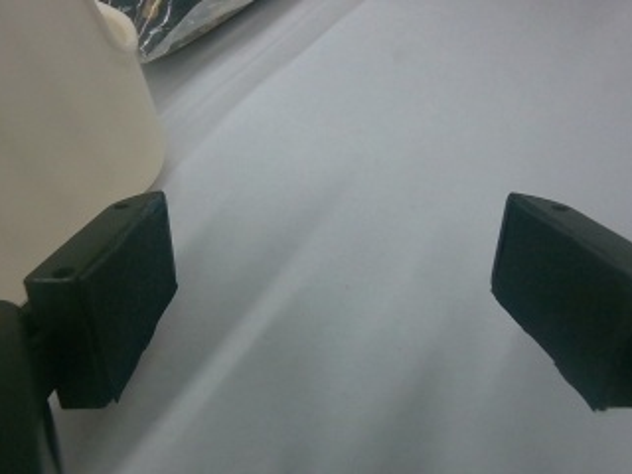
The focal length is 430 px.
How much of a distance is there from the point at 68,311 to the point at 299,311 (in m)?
0.07

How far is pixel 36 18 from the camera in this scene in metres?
0.09

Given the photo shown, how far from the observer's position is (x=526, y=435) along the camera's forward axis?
0.356 feet

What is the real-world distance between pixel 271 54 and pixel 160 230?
0.13 meters

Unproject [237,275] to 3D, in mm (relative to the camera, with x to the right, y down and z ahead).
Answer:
(-25, 12, 135)

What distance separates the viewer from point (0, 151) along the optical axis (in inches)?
3.70

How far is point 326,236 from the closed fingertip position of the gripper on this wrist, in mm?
35

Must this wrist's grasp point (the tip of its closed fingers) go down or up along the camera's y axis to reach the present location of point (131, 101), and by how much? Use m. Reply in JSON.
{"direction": "up", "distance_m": 0.034}

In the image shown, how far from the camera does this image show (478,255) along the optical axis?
0.451 ft

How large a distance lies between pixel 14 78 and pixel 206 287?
2.85 inches

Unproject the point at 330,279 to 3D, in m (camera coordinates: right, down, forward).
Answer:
(0.004, 0.013, 0.134)

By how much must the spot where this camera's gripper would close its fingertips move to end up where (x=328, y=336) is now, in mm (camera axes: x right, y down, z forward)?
(1, 33, 16)

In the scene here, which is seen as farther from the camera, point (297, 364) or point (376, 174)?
point (376, 174)

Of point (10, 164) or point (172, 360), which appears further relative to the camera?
point (172, 360)

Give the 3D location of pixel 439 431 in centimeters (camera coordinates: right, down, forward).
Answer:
(3.1, 5.0, 10.9)

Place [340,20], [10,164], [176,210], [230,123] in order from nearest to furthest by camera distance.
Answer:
[10,164], [176,210], [230,123], [340,20]

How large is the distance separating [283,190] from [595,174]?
0.11 meters

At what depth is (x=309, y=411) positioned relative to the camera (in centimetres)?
11.2

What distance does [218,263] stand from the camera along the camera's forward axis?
0.450 ft

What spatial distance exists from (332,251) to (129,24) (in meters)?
0.09

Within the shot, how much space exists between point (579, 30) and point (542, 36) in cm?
1.9

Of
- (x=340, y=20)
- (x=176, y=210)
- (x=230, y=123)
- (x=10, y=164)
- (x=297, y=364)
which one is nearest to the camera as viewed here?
(x=10, y=164)

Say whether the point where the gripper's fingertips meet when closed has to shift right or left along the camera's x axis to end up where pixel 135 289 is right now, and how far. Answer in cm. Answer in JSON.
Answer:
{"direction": "left", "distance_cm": 3.8}

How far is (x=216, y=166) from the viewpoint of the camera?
0.525 ft

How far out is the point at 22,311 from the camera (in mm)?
68

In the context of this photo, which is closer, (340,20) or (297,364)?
(297,364)

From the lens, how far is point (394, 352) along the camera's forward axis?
121mm
